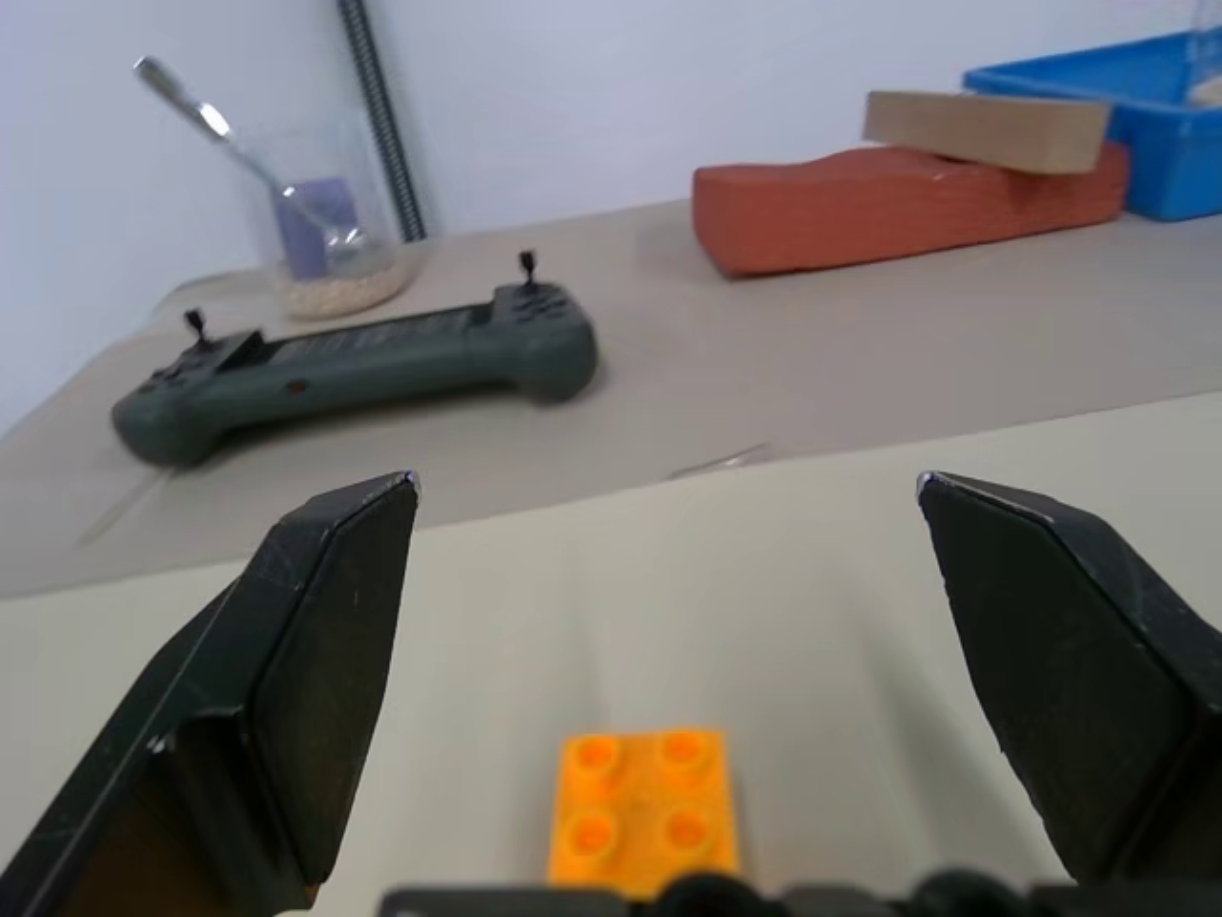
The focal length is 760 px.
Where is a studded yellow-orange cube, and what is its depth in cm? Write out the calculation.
Location: (642, 820)
Edges: (555, 820), (732, 811)
Apparent size = sqrt((732 - 555)^2 + (820 - 811)^2) = 177 px
Physical size: about 3.2 cm
Distance from the camera = focal length * physical size / apparent size = 760 * 3.2 / 177 = 13.7 cm
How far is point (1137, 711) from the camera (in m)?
0.063
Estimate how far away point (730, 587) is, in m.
0.228
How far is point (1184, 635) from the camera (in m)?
0.063
